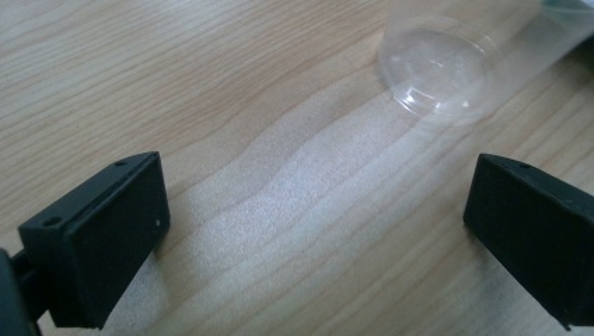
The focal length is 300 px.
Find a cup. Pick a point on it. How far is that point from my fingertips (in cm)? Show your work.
Where the fingertips would meet: at (324, 185), depth ≈ 11.2 cm
Cup: at (467, 48), depth ≈ 12.4 cm
Forward = object depth - fingertip depth = 12.4 - 11.2 = 1.2 cm
Right of the fingertips ≈ 6.0 cm
Down from the fingertips ≈ -5.6 cm
Straight-line distance = sqrt(forward^2 + right^2 + down^2) = sqrt(1.2^2 + 6.0^2 + (-5.6)^2) = 8.3 cm
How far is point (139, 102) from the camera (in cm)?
11.1
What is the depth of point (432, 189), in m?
0.099
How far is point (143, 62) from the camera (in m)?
0.118
